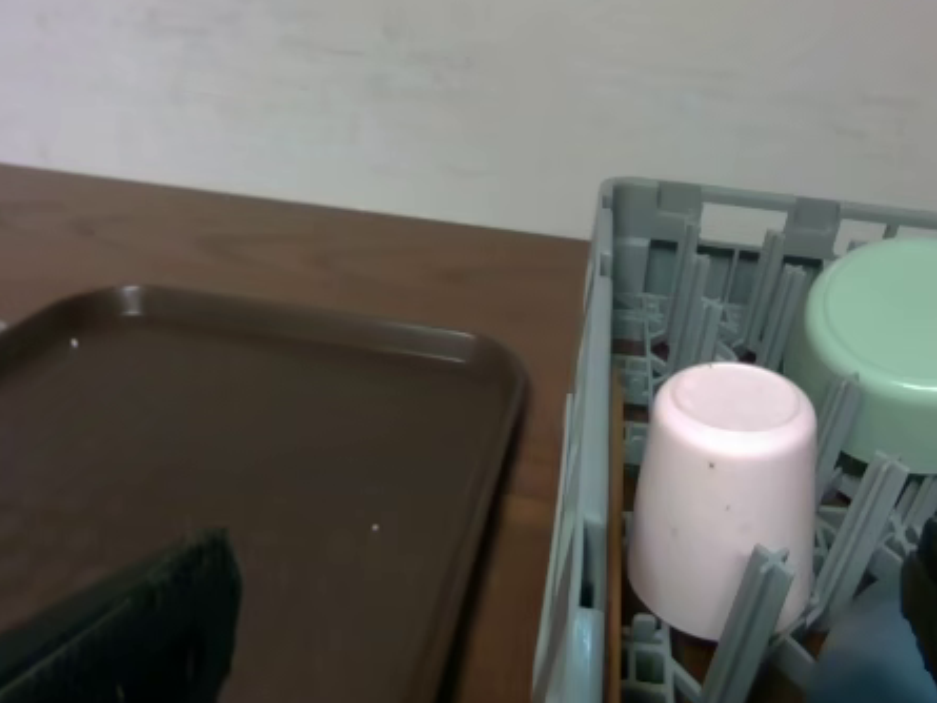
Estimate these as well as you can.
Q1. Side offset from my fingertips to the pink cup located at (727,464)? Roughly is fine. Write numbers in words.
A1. Right five centimetres

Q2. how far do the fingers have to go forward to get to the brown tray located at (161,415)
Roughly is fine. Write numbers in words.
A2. Twenty-four centimetres

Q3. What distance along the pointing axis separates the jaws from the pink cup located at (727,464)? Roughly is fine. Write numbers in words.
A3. Twelve centimetres

